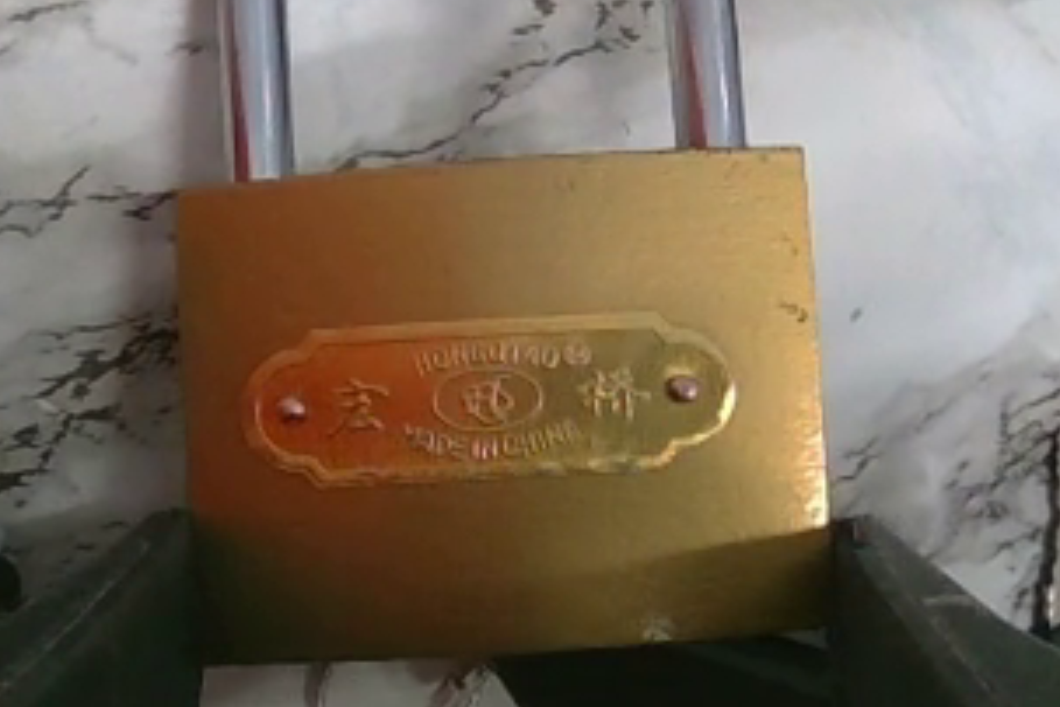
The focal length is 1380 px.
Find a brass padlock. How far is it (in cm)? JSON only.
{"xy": [505, 407], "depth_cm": 13.5}
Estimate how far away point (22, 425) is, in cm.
14.9
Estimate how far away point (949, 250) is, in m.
0.22
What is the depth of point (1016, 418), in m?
0.24
